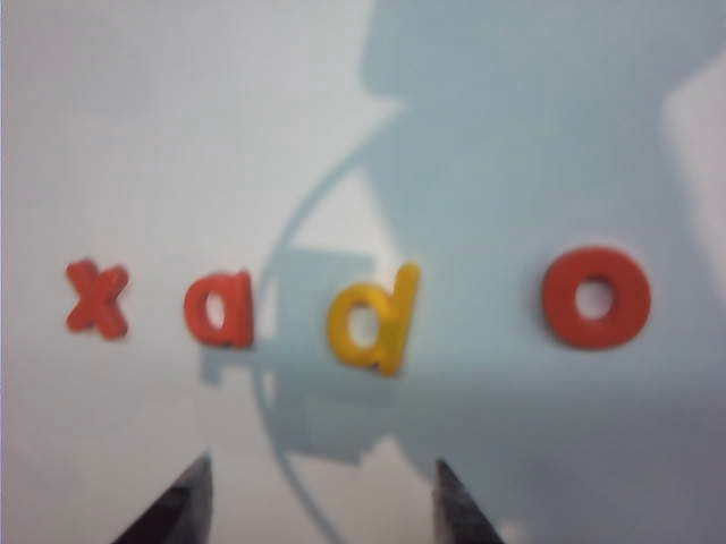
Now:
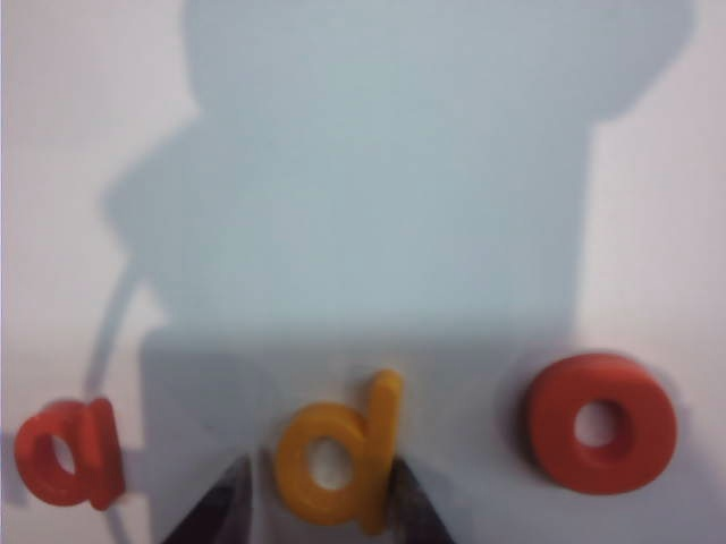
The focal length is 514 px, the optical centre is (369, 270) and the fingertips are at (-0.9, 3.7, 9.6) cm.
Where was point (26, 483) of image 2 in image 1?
[190, 324]
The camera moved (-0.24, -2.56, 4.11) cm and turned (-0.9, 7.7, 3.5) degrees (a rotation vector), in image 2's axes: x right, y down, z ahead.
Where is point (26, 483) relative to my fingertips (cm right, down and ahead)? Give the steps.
Match in image 1: (190, 324)
Lens distortion: small
Corrected for the turn = (190, 324) rotated by (0.9, -7.7, -3.5) degrees = (112, 332)
Shift in y = 332 − 483 = -151 px
Pixels from centre = 332 − 270 = 62 px
Depth = (focal length × move down − pixels from centre × move ahead) / shift = (514 × (-2.56) − 62 × 4.11) / (-151) = (-1315.84 − 254.82) / (-151) = -1570.66 / (-151) = 10.4 cm
Right of the camera = (x − centre x) × depth / focal length = (26 − 369) × 10.4 / 514 = -6.9 cm
Down from the camera = (y − centre y) × depth / focal length = (483 − 270) × 10.4 / 514 = 4.3 cm
Offset = (right, down, depth) − fingertips = (-6.9, 4.3, 10.4) − (-0.9, 3.7, 9.6) = (-6.0, 0.6, 0.8) cm
Between the fingers? no
